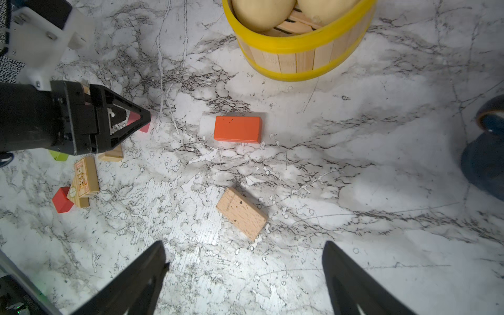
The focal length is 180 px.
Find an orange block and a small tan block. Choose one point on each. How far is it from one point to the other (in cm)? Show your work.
Orange block: at (235, 129), depth ≈ 22.2 cm
Small tan block: at (247, 218), depth ≈ 20.4 cm
Difference in the image plane ≈ 10.0 cm
Depth difference = 22.2 − 20.4 = 1.8 cm
Total distance = √(difference in the image plane² + depth difference²) = √(10.0² + 1.8²) = 10.2 cm
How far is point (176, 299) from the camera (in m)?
0.235
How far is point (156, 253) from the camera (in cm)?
8.6
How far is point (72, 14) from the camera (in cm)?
17.9
